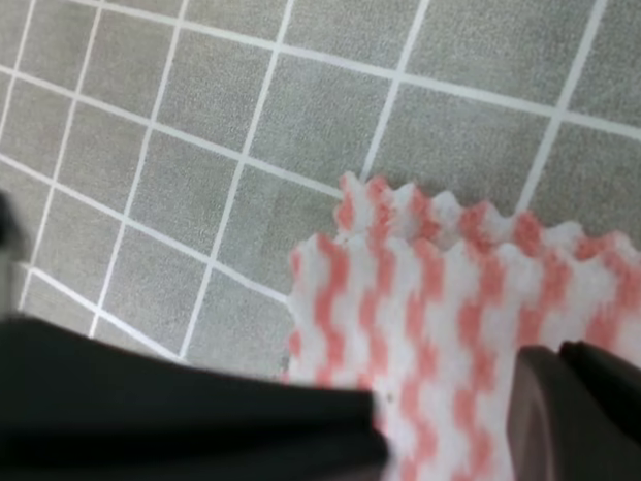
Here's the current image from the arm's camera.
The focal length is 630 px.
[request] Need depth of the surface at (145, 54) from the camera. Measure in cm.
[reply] 24.0cm
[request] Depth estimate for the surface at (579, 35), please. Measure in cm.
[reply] 16.0cm
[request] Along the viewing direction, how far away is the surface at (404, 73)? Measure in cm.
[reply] 18.4cm
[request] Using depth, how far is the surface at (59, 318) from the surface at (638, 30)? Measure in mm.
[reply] 227mm
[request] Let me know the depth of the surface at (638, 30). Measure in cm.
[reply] 15.3cm
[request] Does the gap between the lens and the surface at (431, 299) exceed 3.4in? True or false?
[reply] true
